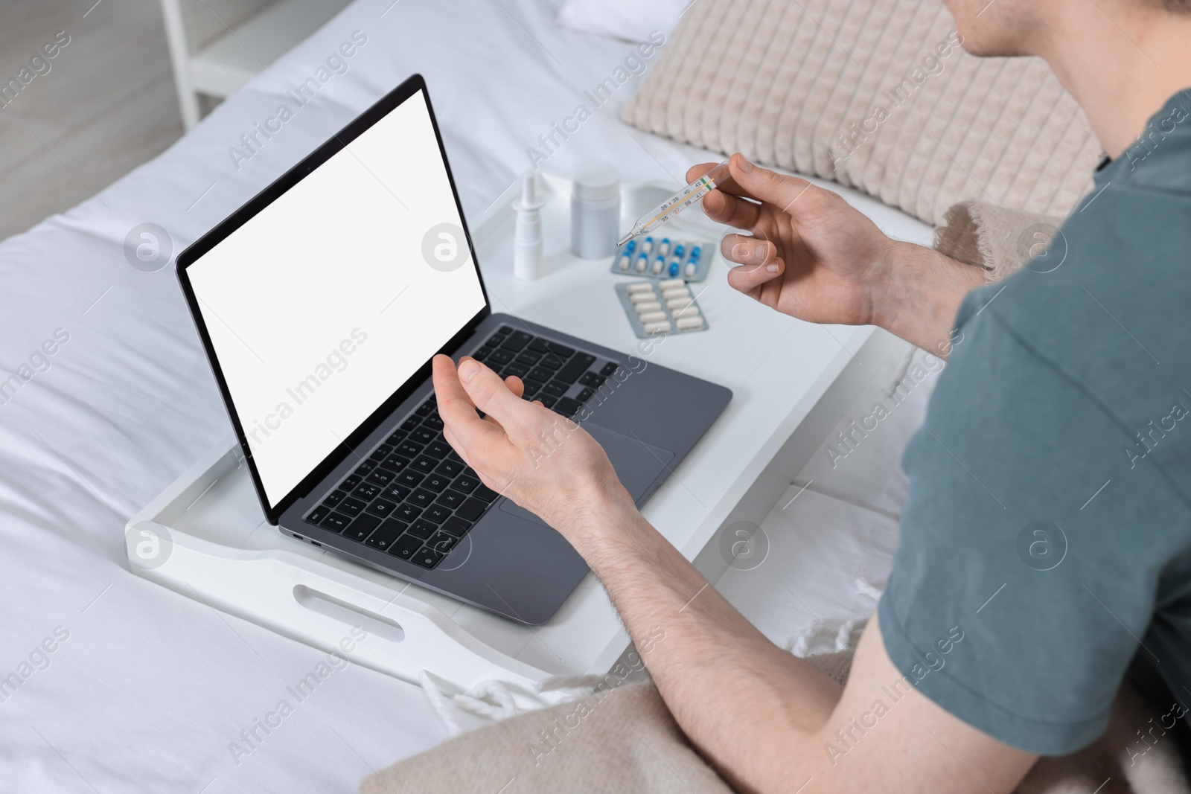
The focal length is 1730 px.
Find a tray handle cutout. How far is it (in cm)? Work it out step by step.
Pixel: (348, 613)
Opposite edges: (295, 591), (404, 636)
Size in the image = sqrt((404 - 295)^2 + (636 - 591)^2) = 118 px
Physical size: about 7.7 cm
Depth = focal length * physical size / size in the image = 1730 * 7.7 / 118 = 112.9 cm
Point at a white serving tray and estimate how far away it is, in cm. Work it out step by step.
Pixel: (585, 626)
Opposite edges: (222, 609), (924, 234)
Size in the image = sqrt((924 - 222)^2 + (609 - 234)^2) = 796 px
Physical size: about 54.5 cm
Depth = focal length * physical size / size in the image = 1730 * 54.5 / 796 = 118.4 cm
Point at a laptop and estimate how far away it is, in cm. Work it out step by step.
Pixel: (368, 351)
Opposite edges: (254, 199), (583, 575)
Size in the image = sqrt((583 - 254)^2 + (575 - 199)^2) = 500 px
Physical size: about 34.6 cm
Depth = focal length * physical size / size in the image = 1730 * 34.6 / 500 = 119.7 cm
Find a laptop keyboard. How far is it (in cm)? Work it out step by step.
Pixel: (432, 472)
Opposite edges: (353, 539), (572, 349)
Size in the image = sqrt((572 - 353)^2 + (539 - 349)^2) = 290 px
Physical size: about 20.0 cm
Depth = focal length * physical size / size in the image = 1730 * 20.0 / 290 = 119.3 cm
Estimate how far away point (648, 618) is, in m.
1.01
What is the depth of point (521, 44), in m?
1.81
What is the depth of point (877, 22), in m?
1.61
